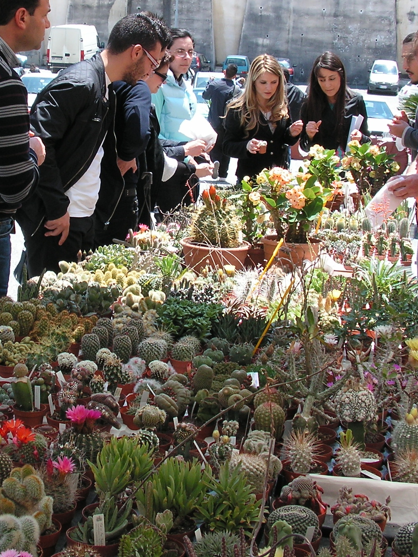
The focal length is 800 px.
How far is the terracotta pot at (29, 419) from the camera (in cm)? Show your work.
Endpoints: (12, 411), (47, 414)
True span ≈ 9.9 cm
Span in pixels = √((47 - 12)² + (414 - 411)²) = 35 px
Distance = focal length × true span / span in pixels = 800 × 9.9 / 35 = 226.3 cm
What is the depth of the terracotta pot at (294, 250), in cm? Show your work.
Endpoints: (263, 251), (318, 256)
True span ≈ 28.2 cm
Span in pixels = √((318 - 263)² + (256 - 251)²) = 55 px
Distance = focal length × true span / span in pixels = 800 × 28.2 / 55 = 410.2 cm
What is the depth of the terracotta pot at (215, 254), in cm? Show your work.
Endpoints: (182, 251), (248, 257)
True span ≈ 34.0 cm
Span in pixels = √((248 - 182)² + (257 - 251)²) = 66 px
Distance = focal length × true span / span in pixels = 800 × 34.0 / 66 = 412.1 cm
